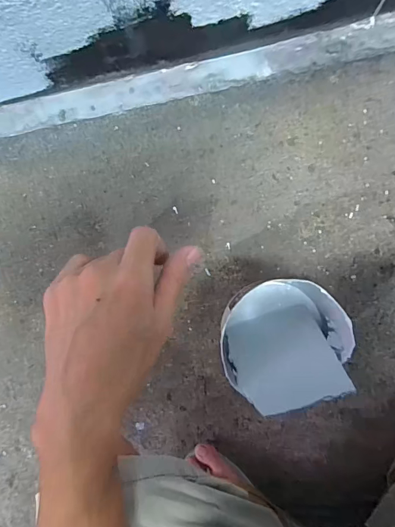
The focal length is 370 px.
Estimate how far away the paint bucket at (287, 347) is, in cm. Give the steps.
Edge pixels: (283, 278), (283, 414)
Actual span ≈ 19.0 cm
Span in the image = 414 - 278 = 136 px
Distance = focal length · actual span / span in the image = 370 · 19.0 / 136 = 51.7 cm
